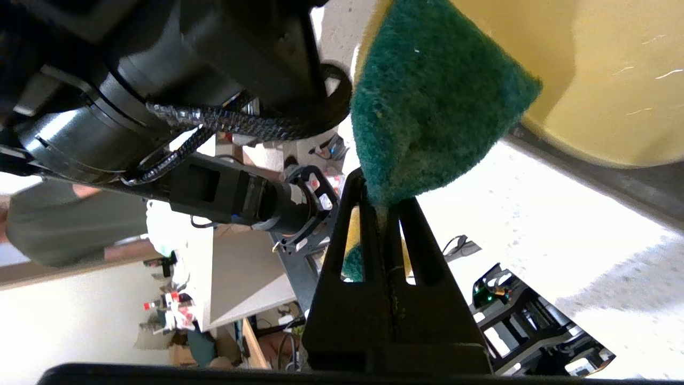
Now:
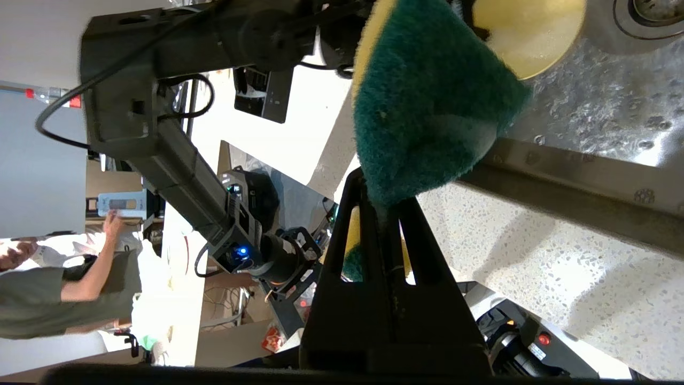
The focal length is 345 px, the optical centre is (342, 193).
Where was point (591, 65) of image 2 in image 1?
out of view
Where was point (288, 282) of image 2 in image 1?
[299, 235]
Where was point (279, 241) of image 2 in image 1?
[286, 190]
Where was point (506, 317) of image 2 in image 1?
hidden
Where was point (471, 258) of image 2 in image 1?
[558, 278]
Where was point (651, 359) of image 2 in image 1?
out of view
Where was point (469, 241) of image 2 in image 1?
[559, 255]
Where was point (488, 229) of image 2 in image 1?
[599, 249]
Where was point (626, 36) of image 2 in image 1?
out of view
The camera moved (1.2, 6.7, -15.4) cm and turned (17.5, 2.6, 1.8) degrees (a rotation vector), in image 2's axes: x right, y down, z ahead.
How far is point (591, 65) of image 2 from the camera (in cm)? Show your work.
Same point in image 1: out of view, so can't triangulate
Depth ~ 48.2 cm
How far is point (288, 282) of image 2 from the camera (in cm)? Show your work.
Same point in image 1: (299, 235)
Lens distortion: small
With the camera's turn undone = (299, 235) rotated by (-17.5, -2.6, -1.8) degrees = (281, 352)
Disparity in y = 352 - 282 = 70 px
Pixels from centre = 352 - 193 = 159 px
Depth = (focal length * move down - pixels from centre * move ahead) / disparity = (345 * 6.7 - 159 * (-15.4)) / 70 = (2311.5 - (-2448.6)) / 70 = 4760.1 / 70 = 68.0 cm
